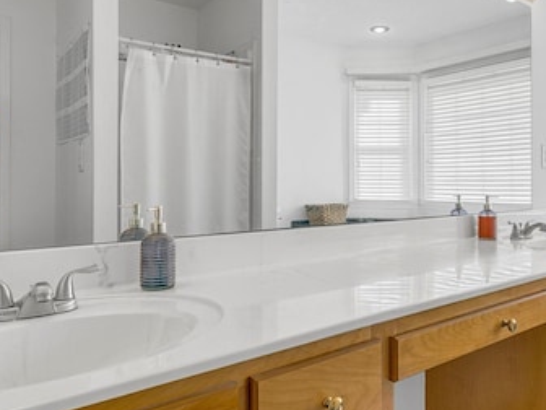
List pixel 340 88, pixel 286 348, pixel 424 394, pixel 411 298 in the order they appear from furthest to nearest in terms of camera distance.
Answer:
pixel 424 394 → pixel 340 88 → pixel 411 298 → pixel 286 348

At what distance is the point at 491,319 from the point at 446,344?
183 mm

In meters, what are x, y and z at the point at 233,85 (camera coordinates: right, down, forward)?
(-0.11, -0.34, 1.41)

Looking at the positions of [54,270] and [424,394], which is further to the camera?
[424,394]

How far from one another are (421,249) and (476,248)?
241mm

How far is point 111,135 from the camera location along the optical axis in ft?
4.06

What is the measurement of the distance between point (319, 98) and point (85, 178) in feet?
2.49

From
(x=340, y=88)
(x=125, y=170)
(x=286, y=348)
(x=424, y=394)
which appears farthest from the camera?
(x=424, y=394)

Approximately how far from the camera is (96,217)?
48.3 inches

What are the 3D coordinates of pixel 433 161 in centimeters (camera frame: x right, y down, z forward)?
(64, -17, 190)

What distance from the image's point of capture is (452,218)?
2002mm

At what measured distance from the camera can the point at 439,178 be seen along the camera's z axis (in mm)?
1927

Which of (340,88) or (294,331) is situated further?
(340,88)

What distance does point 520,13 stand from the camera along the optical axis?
2.21 metres

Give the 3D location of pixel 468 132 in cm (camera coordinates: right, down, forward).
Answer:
(83, -30, 200)

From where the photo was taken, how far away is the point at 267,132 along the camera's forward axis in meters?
1.49

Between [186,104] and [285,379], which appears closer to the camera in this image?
[285,379]

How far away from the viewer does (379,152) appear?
1.75 metres

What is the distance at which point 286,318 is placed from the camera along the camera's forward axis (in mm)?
936

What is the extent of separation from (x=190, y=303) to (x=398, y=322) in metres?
0.43

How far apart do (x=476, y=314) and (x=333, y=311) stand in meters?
0.43

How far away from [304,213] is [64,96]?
29.8 inches

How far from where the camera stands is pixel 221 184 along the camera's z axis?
1.41m
